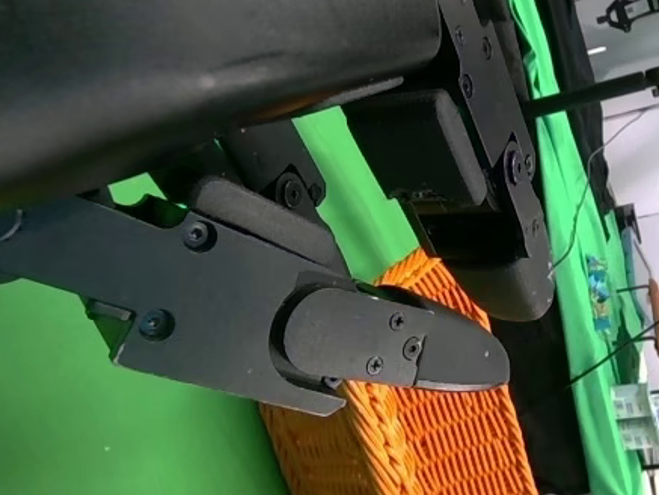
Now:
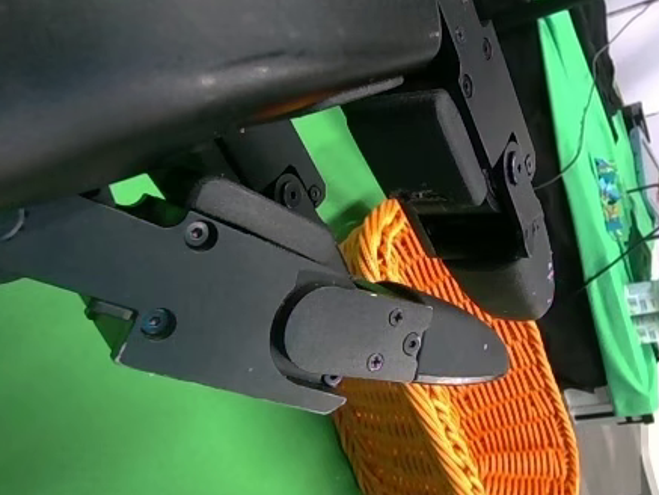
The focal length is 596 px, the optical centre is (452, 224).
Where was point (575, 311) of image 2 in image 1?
[559, 409]
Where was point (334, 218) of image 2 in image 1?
hidden
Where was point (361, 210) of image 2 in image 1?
hidden
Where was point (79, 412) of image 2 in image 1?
[21, 487]
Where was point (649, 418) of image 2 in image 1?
out of view
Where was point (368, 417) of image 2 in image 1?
out of view
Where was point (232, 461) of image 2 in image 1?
out of view
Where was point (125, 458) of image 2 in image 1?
out of view
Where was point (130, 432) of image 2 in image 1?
out of view
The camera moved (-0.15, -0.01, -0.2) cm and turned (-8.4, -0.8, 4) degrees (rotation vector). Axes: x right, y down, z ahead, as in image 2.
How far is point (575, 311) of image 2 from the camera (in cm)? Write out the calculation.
In image 1: (559, 409)
Lens distortion: small
With the camera's turn undone = (559, 409) rotated by (8.4, 0.8, -4) degrees = (573, 309)
Parallax in x = 573 - 575 = -2 px, too small to triangulate
Estimated depth ≈ 92.1 cm
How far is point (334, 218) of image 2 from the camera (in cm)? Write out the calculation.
In image 1: hidden, so can't triangulate
Estimated depth ≈ 40.5 cm
